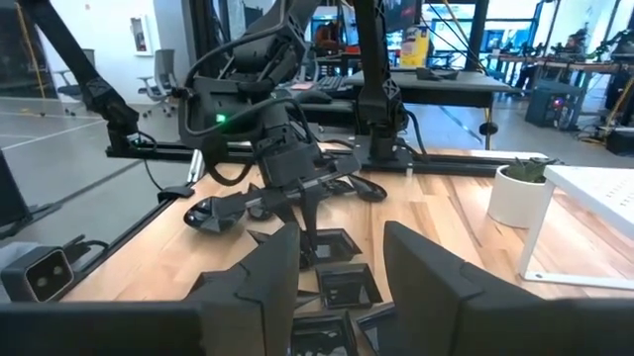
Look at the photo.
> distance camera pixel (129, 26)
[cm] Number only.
428.6
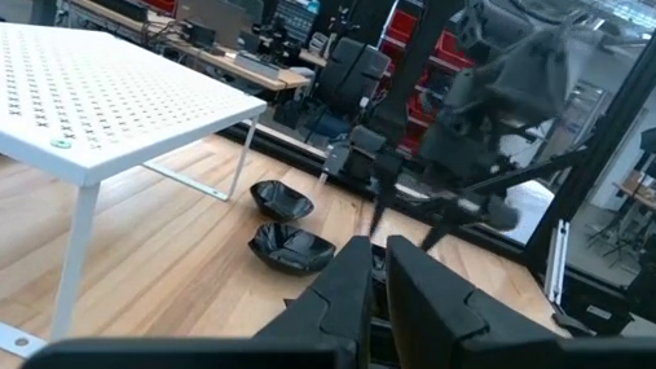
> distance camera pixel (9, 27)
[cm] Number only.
36.9
